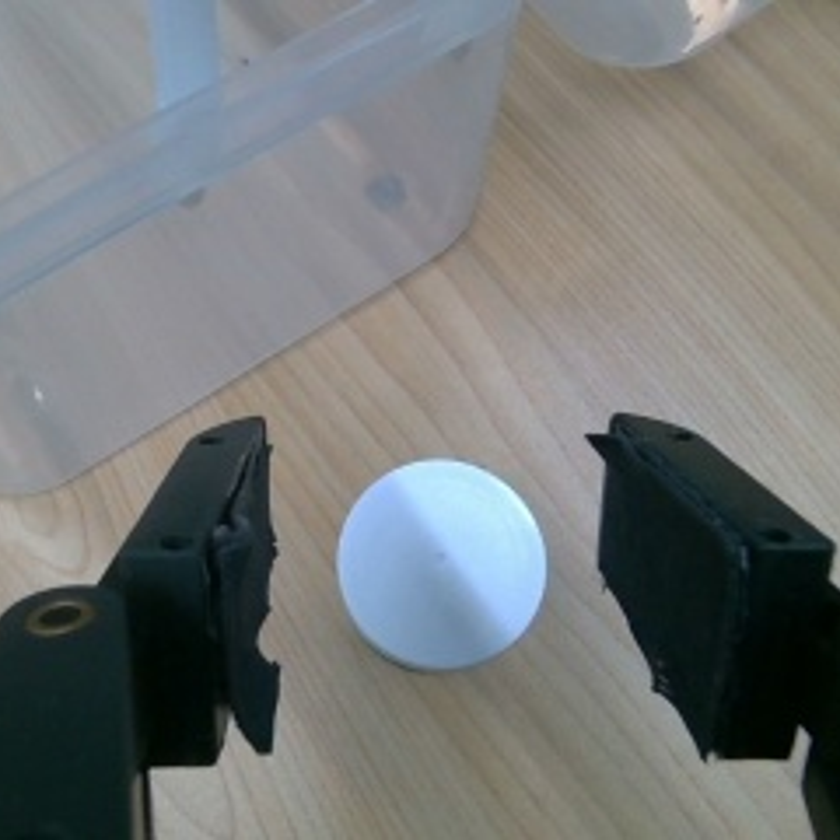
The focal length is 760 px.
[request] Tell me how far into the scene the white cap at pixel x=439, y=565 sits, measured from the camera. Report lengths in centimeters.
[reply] 14.5
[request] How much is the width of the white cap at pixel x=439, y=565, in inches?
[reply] 1.6
